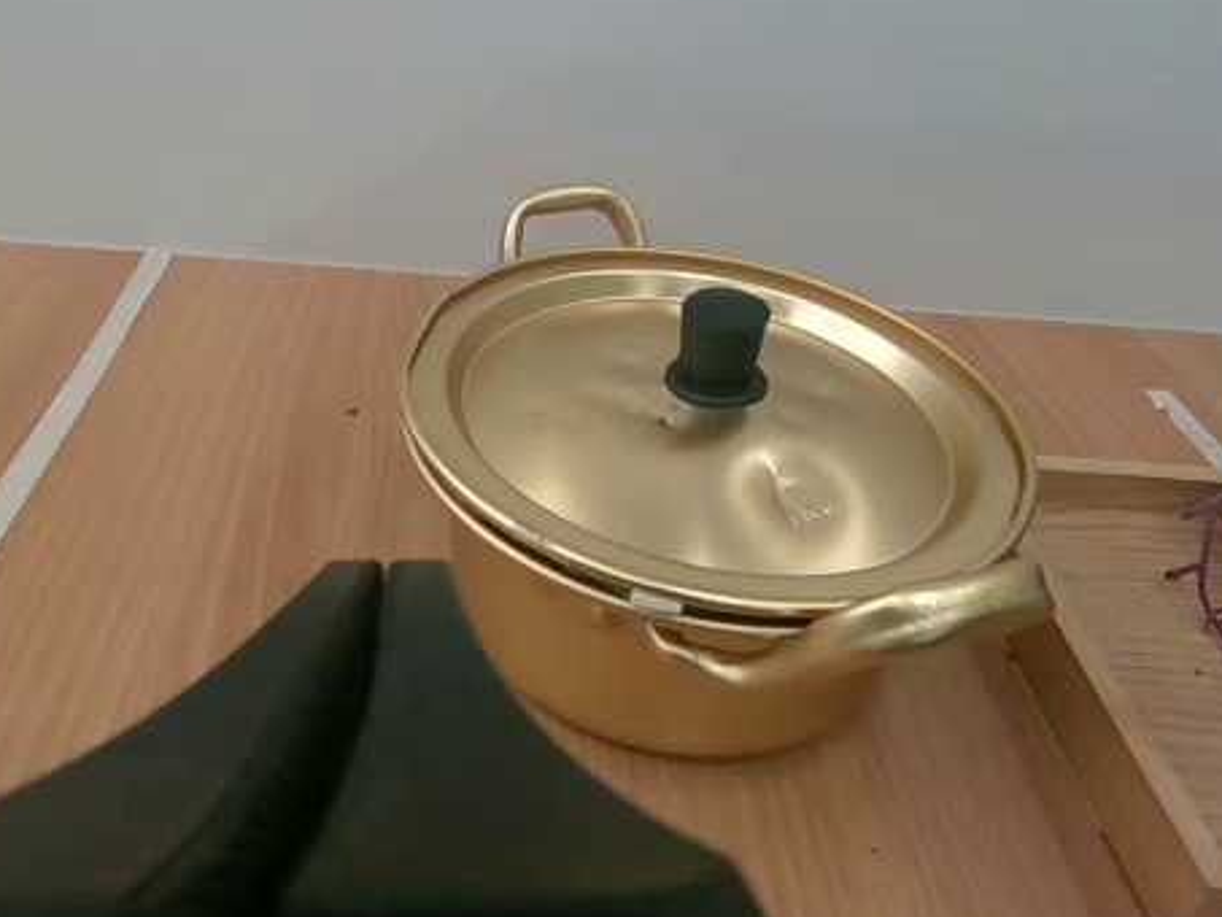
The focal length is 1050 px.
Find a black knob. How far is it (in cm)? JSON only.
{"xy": [718, 351], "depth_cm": 27.3}
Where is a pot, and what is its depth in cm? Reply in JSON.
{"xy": [729, 567], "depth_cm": 23.3}
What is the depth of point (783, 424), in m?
0.274
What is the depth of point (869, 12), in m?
0.427
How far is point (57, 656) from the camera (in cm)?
28.3
